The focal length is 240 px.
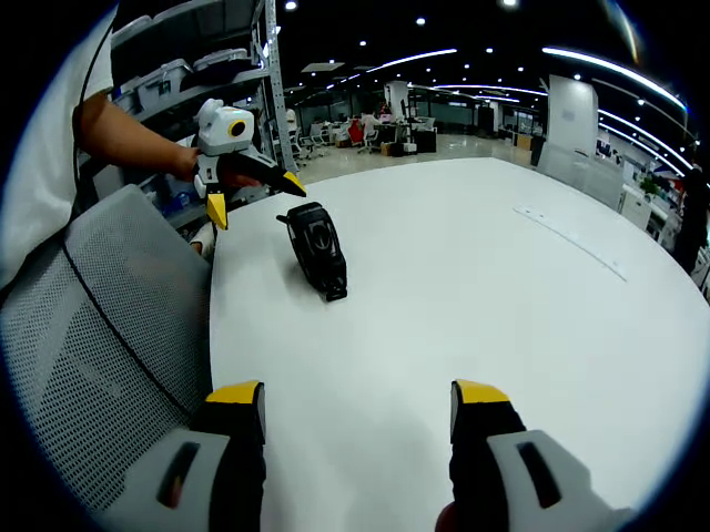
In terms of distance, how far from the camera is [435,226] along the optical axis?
0.369 m

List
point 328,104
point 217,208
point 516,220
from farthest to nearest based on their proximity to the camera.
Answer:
point 328,104, point 516,220, point 217,208

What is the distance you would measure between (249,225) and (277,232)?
0.325ft

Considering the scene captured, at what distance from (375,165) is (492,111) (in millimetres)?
4535

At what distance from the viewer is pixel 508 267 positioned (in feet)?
0.884

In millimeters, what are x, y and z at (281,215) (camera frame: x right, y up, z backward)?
(-162, 119, -455)

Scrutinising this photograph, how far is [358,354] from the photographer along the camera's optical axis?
0.198 meters

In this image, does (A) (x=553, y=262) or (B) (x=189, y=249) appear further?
(B) (x=189, y=249)

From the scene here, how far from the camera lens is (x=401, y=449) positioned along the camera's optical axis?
128 mm

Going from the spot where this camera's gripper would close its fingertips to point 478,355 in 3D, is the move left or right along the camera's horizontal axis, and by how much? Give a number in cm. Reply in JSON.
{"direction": "right", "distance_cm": 10.2}

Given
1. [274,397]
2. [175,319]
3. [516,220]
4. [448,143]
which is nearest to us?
[274,397]

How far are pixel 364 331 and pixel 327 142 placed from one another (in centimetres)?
626.4

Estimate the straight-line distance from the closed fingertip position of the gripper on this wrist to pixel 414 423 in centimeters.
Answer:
6.2

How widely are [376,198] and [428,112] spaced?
6208 millimetres

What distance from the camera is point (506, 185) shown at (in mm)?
548

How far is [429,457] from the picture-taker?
0.120 metres

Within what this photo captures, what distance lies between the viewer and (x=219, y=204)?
23.5 cm

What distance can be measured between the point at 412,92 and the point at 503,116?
2.649 metres

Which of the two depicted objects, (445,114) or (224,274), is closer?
(224,274)

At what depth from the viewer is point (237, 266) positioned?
12.90 inches

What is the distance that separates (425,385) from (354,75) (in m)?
6.944

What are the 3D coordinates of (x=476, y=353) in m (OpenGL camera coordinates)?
(0.104, -0.071, -0.183)

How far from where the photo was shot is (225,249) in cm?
37.7

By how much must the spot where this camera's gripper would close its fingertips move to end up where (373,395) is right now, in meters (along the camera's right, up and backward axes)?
(0.006, -0.033, -0.040)

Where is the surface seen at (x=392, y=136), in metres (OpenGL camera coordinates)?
(0.664, 2.812, -4.219)

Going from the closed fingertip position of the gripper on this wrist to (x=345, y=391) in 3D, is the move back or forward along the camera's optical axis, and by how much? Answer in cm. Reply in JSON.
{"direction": "forward", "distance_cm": 4.4}

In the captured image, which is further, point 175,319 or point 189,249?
point 189,249
